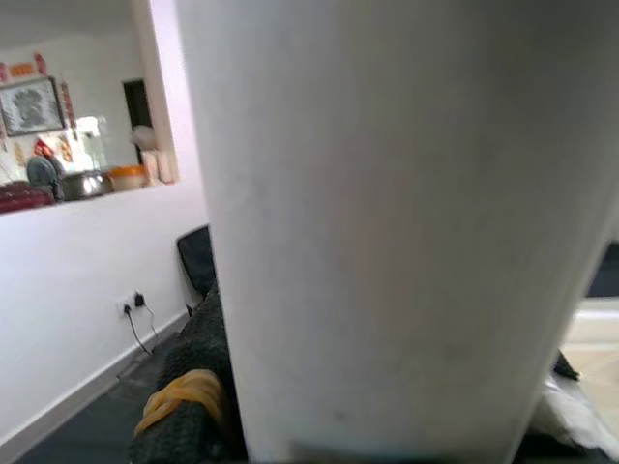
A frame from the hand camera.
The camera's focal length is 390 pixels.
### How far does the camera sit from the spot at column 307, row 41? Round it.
4 centimeters

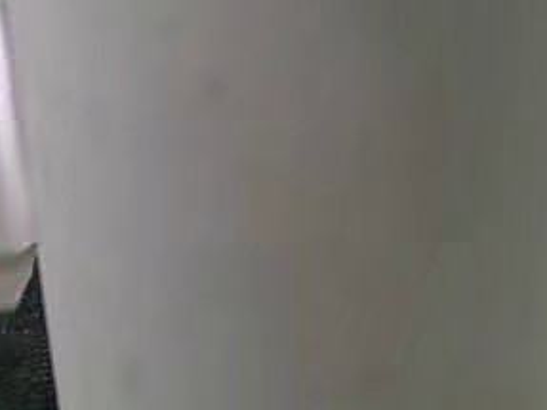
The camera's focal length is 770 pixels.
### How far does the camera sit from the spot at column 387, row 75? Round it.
5 centimeters

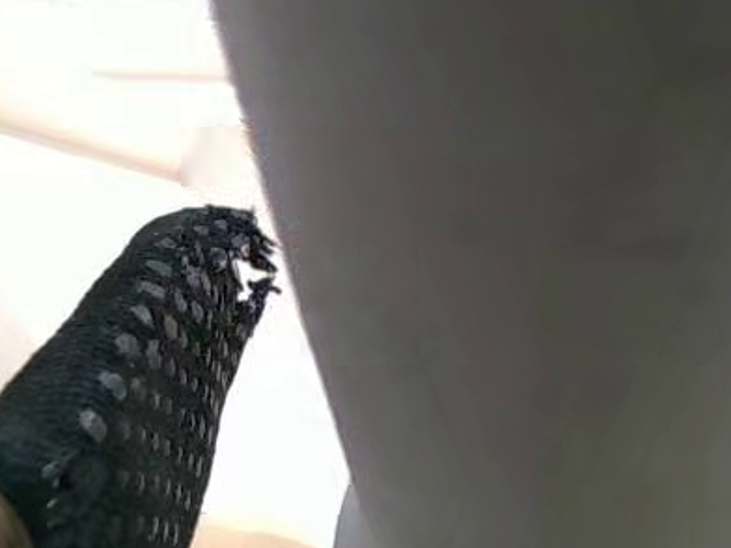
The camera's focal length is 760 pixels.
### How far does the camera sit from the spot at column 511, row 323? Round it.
6 centimeters

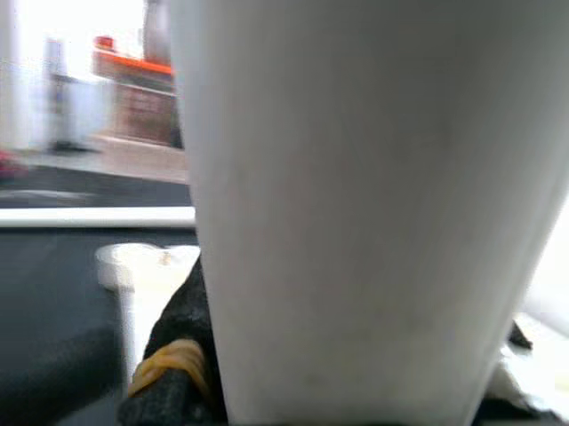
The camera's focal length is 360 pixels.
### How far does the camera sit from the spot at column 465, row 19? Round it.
4 centimeters

